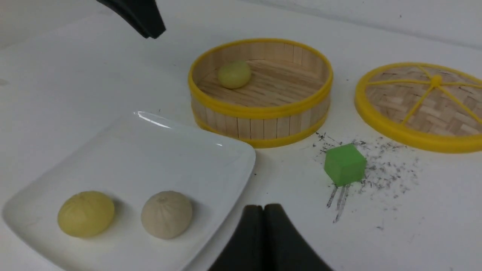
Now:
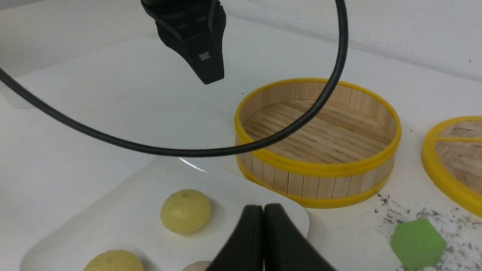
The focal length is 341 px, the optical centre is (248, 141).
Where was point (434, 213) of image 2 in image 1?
[362, 142]
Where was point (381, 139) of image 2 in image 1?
[318, 87]
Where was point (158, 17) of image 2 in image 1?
moved
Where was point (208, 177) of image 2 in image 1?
[168, 132]
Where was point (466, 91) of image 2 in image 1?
[397, 44]
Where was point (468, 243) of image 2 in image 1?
[388, 162]
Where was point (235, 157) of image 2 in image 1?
[192, 114]
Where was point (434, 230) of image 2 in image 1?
[356, 151]
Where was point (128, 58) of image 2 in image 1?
[84, 35]
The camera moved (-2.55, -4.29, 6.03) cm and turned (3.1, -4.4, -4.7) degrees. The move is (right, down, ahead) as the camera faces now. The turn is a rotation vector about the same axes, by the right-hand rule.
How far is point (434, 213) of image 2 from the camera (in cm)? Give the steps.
Same point in image 1: (362, 142)
Lens distortion: small
Without the rotation = (362, 142) rotated by (-3.1, 4.4, 4.7) degrees = (391, 172)
Parallax in x = 391 - 434 = -43 px
Pixels from centre = 391 - 248 = 143 px
Depth = (focal length · move right - pixels from centre · move ahead) / parallax = (341 · (-2.55) - 143 · 6.03) / (-43) = (-869.55 - 862.29) / (-43) = -1731.84 / (-43) = 40.3 cm
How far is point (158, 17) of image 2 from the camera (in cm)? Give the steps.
Same point in image 1: it moved, so can't triangulate
Depth by eye ≈ 25.2 cm
